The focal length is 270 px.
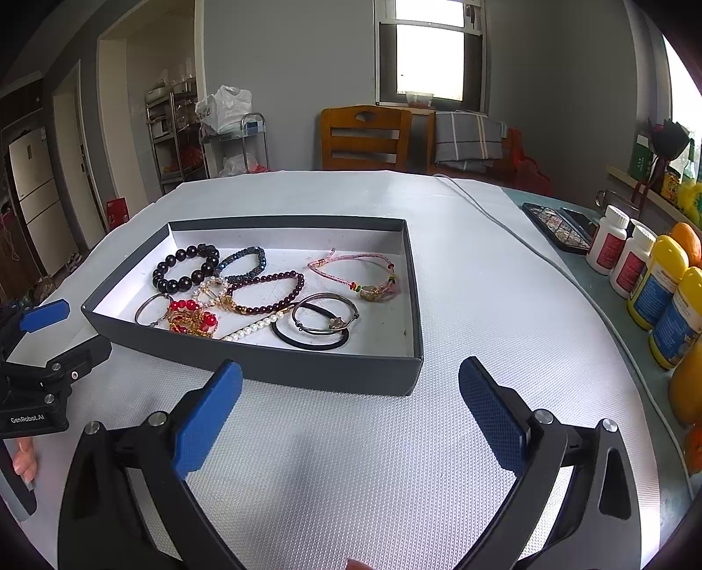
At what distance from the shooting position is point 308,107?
1.076 metres

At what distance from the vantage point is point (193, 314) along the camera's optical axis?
0.662ft

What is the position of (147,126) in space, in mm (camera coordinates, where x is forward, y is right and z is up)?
(1624, -1839, 1476)

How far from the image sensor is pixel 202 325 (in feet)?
0.647

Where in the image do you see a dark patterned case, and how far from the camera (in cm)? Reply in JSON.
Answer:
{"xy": [557, 228], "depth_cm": 33.6}

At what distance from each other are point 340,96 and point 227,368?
1.328m

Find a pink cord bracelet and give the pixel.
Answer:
(351,260)

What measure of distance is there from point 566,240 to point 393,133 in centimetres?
98.1

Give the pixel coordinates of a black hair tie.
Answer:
(307, 346)

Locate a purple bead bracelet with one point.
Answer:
[268, 279]

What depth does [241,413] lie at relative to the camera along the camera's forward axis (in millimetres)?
148

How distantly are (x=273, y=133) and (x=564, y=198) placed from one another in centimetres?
136.7

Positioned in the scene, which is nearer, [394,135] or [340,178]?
[340,178]

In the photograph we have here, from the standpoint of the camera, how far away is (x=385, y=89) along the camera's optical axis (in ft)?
3.451

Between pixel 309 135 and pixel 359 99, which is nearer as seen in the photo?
pixel 359 99

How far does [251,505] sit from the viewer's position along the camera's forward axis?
0.333ft

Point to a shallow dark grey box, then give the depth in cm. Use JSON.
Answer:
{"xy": [285, 222], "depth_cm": 27.7}

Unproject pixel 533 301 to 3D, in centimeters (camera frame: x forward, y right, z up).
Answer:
(22.4, 18.6, -1.3)

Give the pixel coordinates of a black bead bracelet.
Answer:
(171, 286)

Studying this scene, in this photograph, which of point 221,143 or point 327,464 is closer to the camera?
point 327,464

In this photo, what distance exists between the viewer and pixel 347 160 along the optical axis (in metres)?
1.157

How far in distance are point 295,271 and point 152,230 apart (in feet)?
1.070

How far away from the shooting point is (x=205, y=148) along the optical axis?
122.7 centimetres
